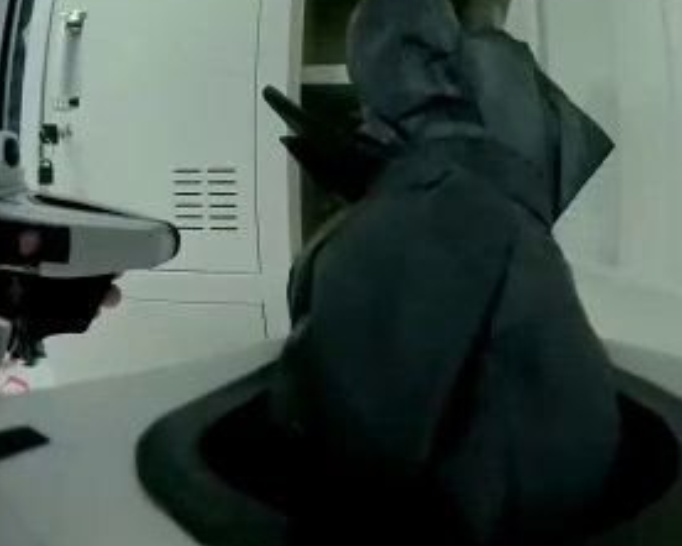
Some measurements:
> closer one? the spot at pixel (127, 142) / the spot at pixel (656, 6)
spot at pixel (656, 6)
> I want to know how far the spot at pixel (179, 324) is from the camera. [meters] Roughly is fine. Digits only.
0.40
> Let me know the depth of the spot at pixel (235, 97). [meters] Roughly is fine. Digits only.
0.33
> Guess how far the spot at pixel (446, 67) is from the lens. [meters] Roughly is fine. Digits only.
0.10
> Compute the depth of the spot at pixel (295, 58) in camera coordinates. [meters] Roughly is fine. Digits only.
0.33
